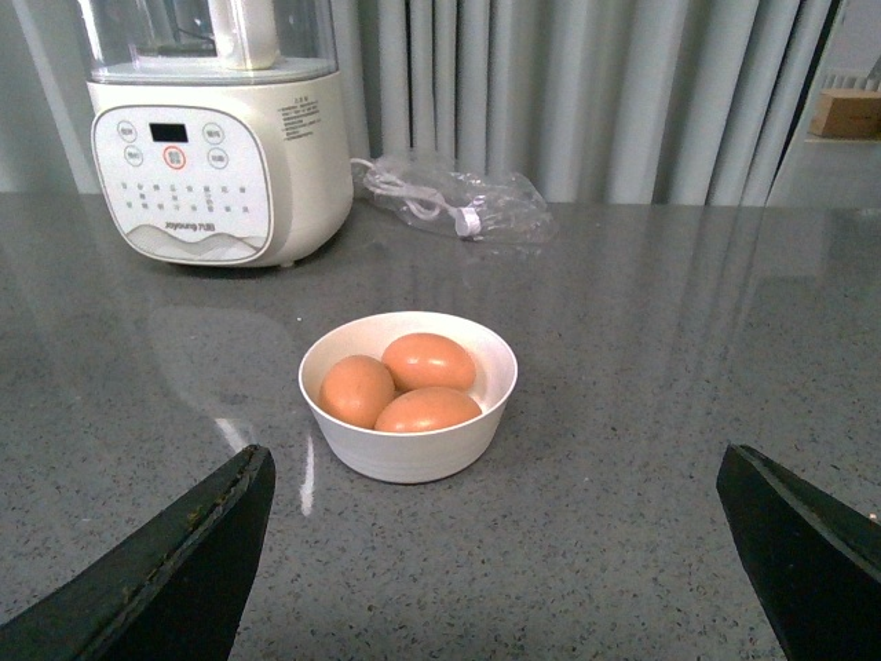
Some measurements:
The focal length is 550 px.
A grasp on the bowl at pixel column 380, row 455 requires a jaw opening of about 0.11 metres.
